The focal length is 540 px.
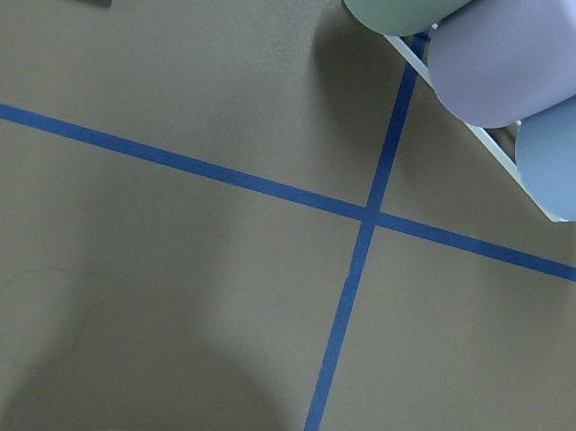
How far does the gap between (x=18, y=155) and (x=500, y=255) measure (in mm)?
342

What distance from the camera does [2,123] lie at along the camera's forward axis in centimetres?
36.9

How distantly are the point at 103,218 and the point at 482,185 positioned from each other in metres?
0.27

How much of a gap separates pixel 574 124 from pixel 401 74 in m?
0.14

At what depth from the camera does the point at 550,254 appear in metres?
0.39

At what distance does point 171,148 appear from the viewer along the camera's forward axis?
375 mm

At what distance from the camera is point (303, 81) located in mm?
381

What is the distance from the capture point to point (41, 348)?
369mm

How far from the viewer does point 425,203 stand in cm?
38.4

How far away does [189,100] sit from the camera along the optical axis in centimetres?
37.6

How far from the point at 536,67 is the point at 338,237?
174mm

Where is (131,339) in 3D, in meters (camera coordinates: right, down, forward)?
(-0.106, 0.084, 0.372)

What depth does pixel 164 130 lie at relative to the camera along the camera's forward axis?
0.38 metres

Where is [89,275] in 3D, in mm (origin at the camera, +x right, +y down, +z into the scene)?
(-135, 41, 371)

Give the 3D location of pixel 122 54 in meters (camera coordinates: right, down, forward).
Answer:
(-0.115, -0.112, 0.374)

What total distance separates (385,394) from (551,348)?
4.87 inches

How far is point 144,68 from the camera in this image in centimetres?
37.5

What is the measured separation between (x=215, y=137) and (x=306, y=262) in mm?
108
